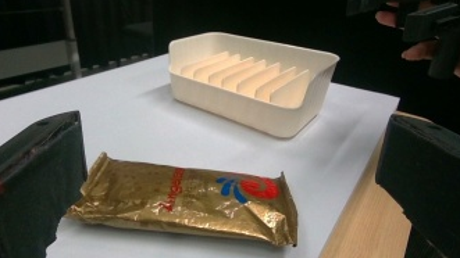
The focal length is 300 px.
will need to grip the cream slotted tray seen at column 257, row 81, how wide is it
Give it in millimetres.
Approx. 238 millimetres

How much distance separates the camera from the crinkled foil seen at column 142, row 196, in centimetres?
Approx. 25.9 centimetres

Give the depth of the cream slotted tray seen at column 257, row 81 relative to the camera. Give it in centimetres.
Approx. 43.9 centimetres

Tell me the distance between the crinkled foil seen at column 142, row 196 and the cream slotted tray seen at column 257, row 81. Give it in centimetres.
Approx. 25.3 centimetres

